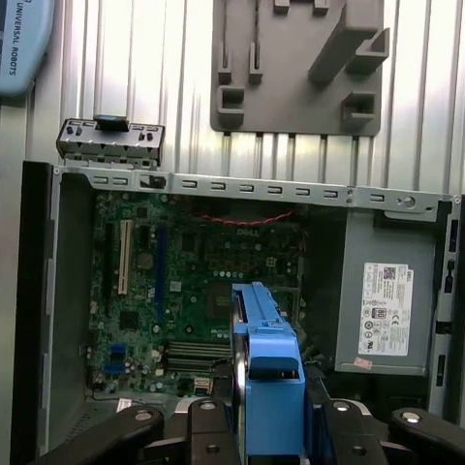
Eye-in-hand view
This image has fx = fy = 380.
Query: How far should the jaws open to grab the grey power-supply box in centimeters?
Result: 7.7 cm
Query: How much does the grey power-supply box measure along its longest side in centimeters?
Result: 12.1 cm
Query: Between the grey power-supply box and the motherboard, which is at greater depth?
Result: the motherboard
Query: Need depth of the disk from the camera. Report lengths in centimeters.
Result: 13.7 cm
